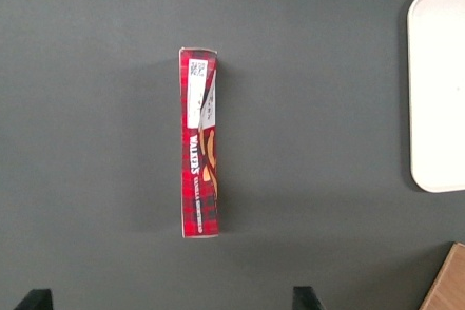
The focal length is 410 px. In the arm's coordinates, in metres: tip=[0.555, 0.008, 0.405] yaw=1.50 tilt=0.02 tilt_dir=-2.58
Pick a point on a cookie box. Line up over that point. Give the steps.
Cookie box: pixel (197, 143)
Where the gripper would land: (190, 167)
Gap right in the picture ~ 0.008 m
Gap up in the picture ~ 0.027 m
Picture right, in the arm's axes = (cos(yaw), sin(yaw)) = (cos(1.50), sin(1.50)) = (0.071, 0.997)
Picture up, in the arm's axes = (-sin(yaw), cos(yaw)) = (-0.997, 0.071)
Move = gap right * picture right + gap up * picture up = 0.008 * (0.071, 0.997) + 0.027 * (-0.997, 0.071) = (-0.026, 0.010) m
Target = tip + move = (0.555, 0.008) + (-0.026, 0.010) = (0.529, 0.018) m
Distance to move = sqrt((-0.026)**2 + 0.010**2) = 0.028 m
Lined up to begin with (within 0.02 m)? 0.028 >= 0.02, so no
